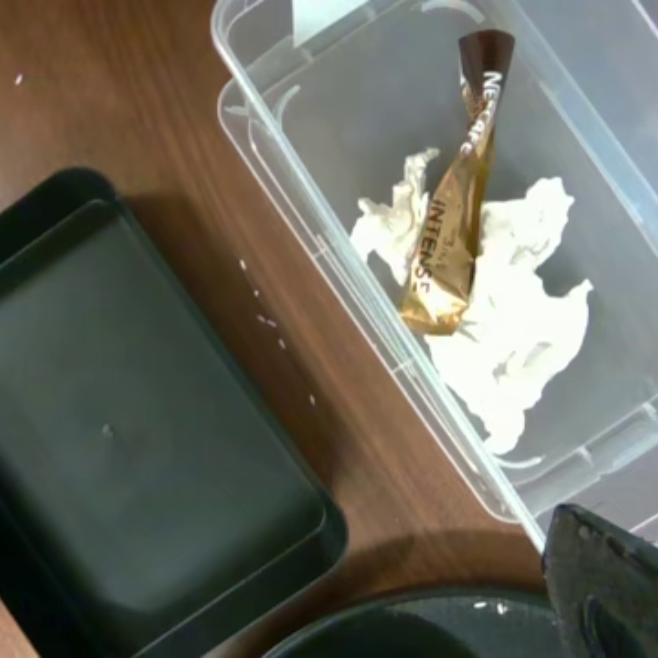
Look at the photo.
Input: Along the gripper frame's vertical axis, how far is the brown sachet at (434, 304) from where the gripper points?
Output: The gripper's vertical error to the brown sachet at (434, 304), expressed in its own frame, is 61 millimeters down.
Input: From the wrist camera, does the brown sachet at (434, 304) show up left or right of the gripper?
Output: To center on the brown sachet at (434, 304), the arm must translate right.
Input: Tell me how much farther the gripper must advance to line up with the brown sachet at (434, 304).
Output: The approach-axis offset between the TCP and the brown sachet at (434, 304) is 236 millimeters.
